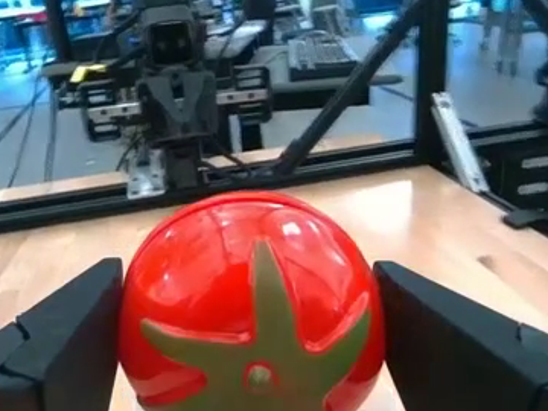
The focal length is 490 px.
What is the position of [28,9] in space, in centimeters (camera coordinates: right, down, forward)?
(-245.1, -195.6, 462.4)

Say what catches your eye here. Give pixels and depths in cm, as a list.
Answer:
- tomato [248,323]: 8.4 cm

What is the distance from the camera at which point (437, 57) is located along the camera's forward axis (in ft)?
2.319

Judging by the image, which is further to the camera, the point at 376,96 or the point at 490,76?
the point at 490,76

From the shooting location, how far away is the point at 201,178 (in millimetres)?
700

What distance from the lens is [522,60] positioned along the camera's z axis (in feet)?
15.056

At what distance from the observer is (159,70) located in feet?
1.490

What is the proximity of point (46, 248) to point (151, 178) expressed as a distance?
18.7 cm

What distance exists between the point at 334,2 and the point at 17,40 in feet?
10.608

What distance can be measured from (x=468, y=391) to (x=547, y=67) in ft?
2.815

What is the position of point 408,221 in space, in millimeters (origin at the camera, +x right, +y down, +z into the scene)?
(157, 19, 608)

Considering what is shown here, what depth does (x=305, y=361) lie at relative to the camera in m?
0.085

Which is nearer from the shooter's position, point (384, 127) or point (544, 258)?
point (544, 258)

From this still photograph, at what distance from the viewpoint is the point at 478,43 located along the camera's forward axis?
502.1cm

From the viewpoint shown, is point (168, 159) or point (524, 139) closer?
point (168, 159)

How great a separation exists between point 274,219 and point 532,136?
2.668 ft

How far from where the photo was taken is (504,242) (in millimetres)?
554

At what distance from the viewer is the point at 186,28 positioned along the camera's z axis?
1.484 feet
